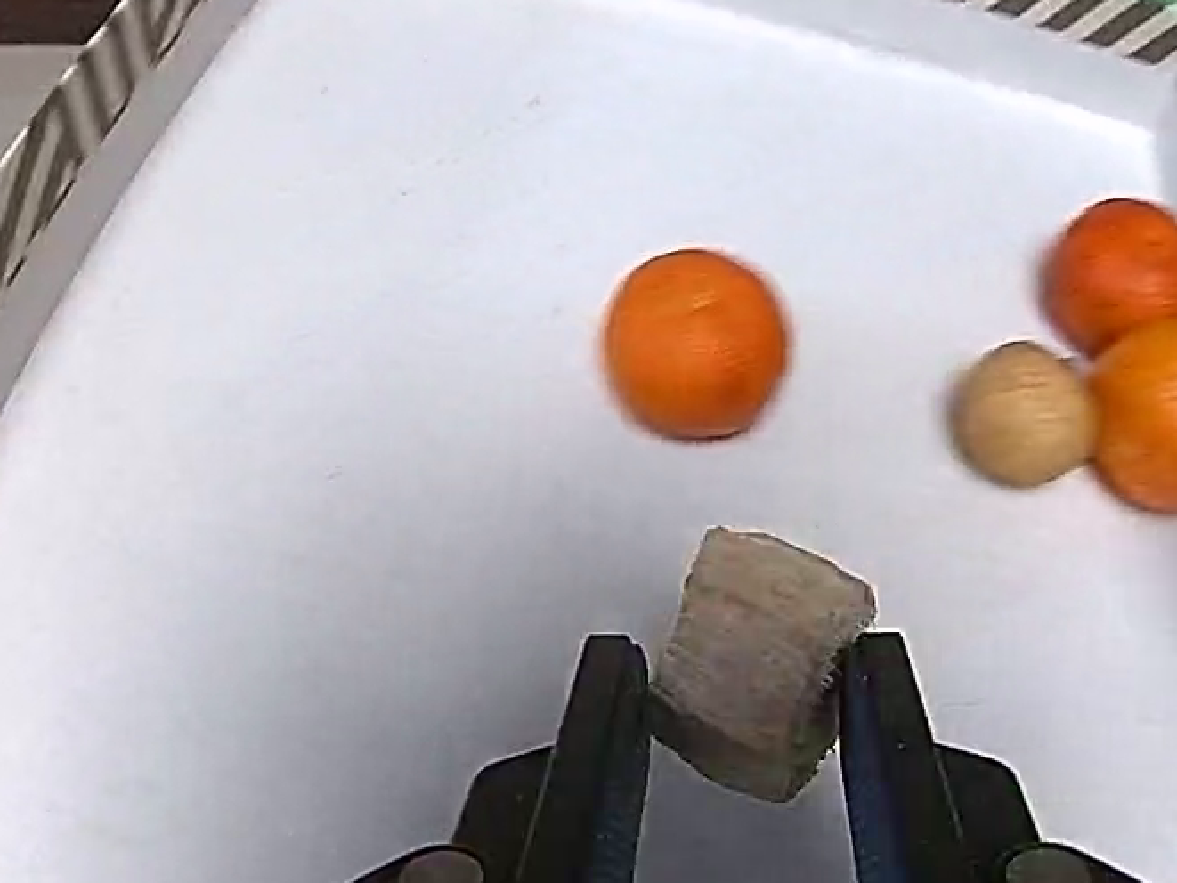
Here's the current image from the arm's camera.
The vertical direction in the picture that takes the dark orange round fruit at (1124,264) to the small brown fruit at (1024,424) is down.
To bring the dark orange round fruit at (1124,264) to the horizontal middle of the image, push it to the left.
For the small brown fruit at (1024,424) to be centred across the width of the image, it must move to the left.
